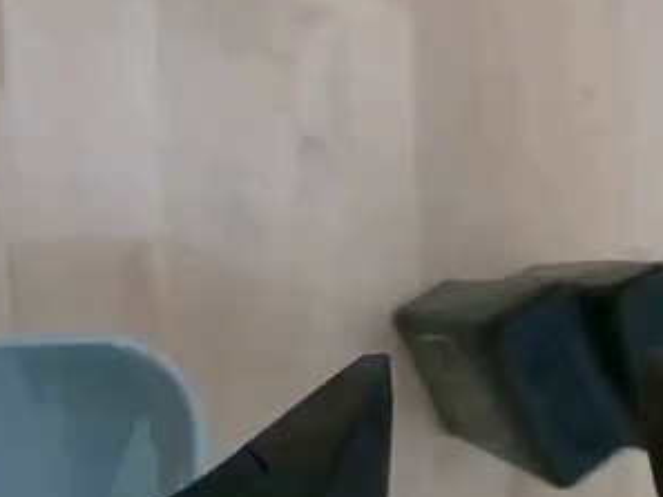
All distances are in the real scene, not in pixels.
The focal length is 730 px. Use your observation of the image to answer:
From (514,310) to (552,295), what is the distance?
1.4 centimetres

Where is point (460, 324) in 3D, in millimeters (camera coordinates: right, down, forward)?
(41, 24, 224)

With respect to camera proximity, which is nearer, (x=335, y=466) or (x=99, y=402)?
(x=335, y=466)

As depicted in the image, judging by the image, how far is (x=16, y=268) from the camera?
250mm

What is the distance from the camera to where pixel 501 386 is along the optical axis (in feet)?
0.69

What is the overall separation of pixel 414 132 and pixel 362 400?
0.696 feet

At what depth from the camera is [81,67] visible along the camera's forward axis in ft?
0.84

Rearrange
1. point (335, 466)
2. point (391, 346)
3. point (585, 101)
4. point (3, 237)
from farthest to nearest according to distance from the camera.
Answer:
1. point (585, 101)
2. point (391, 346)
3. point (3, 237)
4. point (335, 466)

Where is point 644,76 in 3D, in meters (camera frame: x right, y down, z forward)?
(0.142, -0.078, 0.314)

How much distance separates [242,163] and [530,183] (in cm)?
11.8

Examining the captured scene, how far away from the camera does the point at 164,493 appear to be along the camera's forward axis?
0.26 metres

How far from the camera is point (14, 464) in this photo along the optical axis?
0.25 m

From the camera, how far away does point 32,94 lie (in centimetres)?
25.3

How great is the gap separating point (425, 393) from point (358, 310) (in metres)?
0.04

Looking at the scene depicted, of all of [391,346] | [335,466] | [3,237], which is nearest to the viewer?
[335,466]

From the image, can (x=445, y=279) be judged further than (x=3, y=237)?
Yes

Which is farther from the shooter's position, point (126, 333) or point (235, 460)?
point (126, 333)

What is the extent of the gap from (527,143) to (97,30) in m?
0.17

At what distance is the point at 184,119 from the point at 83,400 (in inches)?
3.96

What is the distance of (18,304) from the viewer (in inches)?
9.85

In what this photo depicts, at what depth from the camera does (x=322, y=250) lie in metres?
0.28

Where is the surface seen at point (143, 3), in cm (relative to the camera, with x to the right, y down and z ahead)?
(-6.3, -8.5, 26.3)

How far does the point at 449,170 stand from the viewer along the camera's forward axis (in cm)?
28.9
